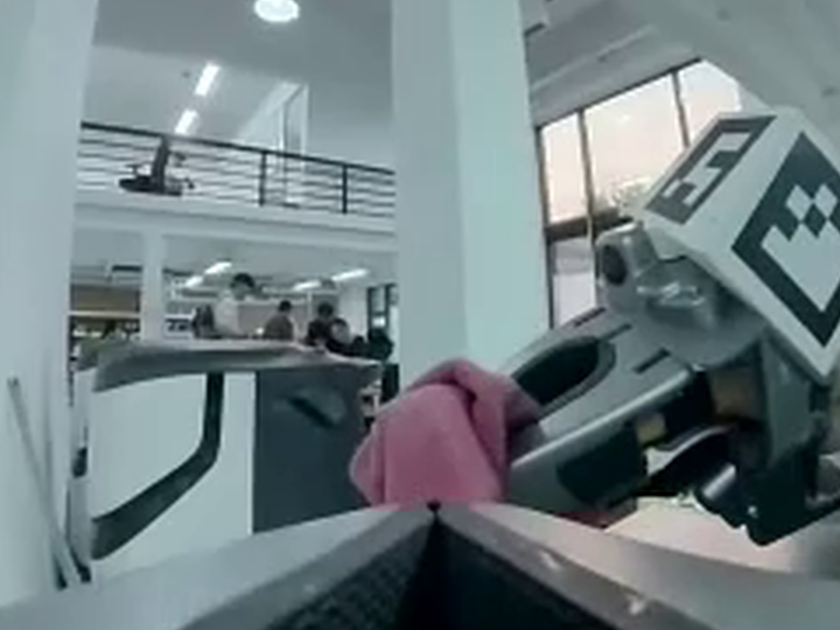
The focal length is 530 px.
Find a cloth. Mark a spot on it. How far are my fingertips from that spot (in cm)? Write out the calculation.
Where the fingertips would meet: pixel (462, 492), depth ≈ 11.0 cm
Cloth: pixel (442, 432), depth ≈ 16.5 cm
Ahead = object depth − fingertip depth = 16.5 − 11.0 = 5.5 cm
Right of the fingertips ≈ -0.3 cm
Down from the fingertips ≈ 0.6 cm
Distance = √(ahead² + right² + down²) = √(5.5² + (-0.3)² + 0.6²) = 5.5 cm
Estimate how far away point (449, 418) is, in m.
0.17
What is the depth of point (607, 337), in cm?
21.8
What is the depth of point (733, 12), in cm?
225.5
